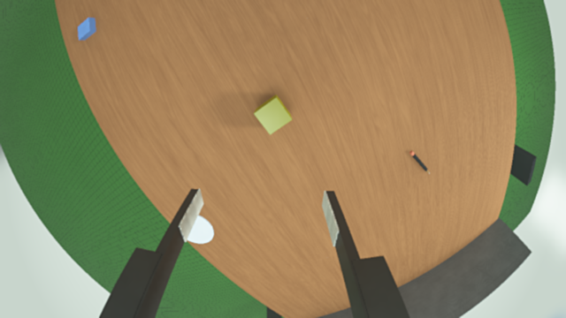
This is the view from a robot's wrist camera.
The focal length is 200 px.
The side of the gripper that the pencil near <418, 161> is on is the right.
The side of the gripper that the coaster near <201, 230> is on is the left.
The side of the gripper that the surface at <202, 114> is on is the left.
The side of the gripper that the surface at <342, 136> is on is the right.
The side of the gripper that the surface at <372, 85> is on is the right.
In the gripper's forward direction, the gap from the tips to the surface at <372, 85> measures 9.8 in.
